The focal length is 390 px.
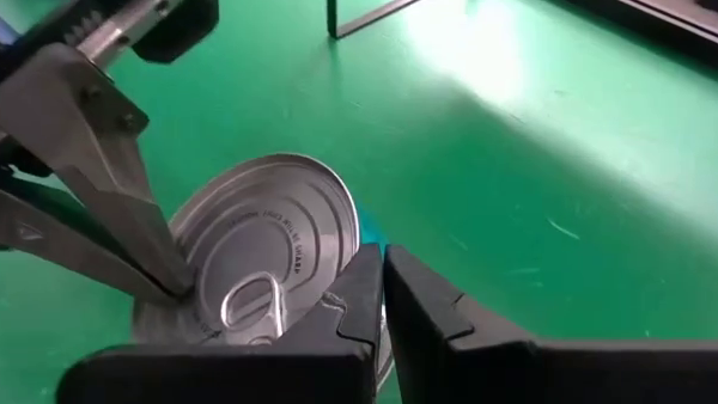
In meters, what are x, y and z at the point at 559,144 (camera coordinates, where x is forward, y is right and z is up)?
(0.259, 0.132, 0.038)

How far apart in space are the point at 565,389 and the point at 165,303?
0.120m

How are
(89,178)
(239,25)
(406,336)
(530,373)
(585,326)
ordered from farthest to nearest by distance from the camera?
(239,25) > (585,326) > (89,178) > (406,336) > (530,373)

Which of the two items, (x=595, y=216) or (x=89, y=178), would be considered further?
(x=595, y=216)

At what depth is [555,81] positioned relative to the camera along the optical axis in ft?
0.967

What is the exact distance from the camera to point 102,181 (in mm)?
116

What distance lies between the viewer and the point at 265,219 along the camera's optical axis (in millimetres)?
132

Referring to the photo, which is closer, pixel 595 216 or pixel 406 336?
pixel 406 336

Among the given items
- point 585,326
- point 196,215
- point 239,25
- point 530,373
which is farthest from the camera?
point 239,25

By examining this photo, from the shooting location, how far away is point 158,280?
12.2 cm

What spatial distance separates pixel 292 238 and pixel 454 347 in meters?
0.076

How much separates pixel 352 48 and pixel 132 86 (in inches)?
6.71

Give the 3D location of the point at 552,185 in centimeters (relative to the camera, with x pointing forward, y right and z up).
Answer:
(23.9, 11.8, 1.0)

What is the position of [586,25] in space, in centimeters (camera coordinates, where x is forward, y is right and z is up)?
(33.8, 19.8, 15.3)

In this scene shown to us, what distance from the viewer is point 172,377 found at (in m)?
0.034

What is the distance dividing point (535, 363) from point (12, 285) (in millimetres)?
253

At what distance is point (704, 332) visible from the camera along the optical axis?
0.191 m

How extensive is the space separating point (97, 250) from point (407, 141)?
0.188m

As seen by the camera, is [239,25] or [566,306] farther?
[239,25]

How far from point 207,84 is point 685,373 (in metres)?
0.305

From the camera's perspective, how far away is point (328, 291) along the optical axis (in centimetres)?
7.6

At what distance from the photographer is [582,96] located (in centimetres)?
28.6

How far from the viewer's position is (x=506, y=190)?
0.776 feet
